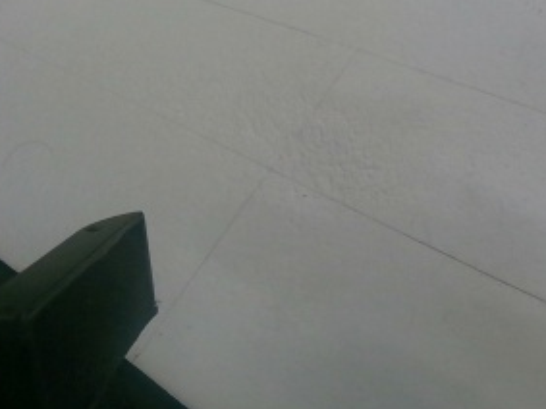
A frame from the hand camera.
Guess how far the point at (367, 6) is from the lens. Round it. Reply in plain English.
Relative to the camera, the point at (367, 6) sits at a depth of 26 cm.
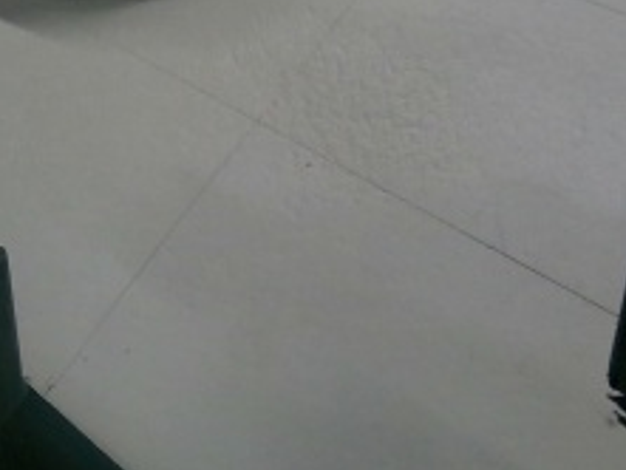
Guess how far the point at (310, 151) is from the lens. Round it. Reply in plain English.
Relative to the camera, the point at (310, 151) sits at a depth of 20 cm.
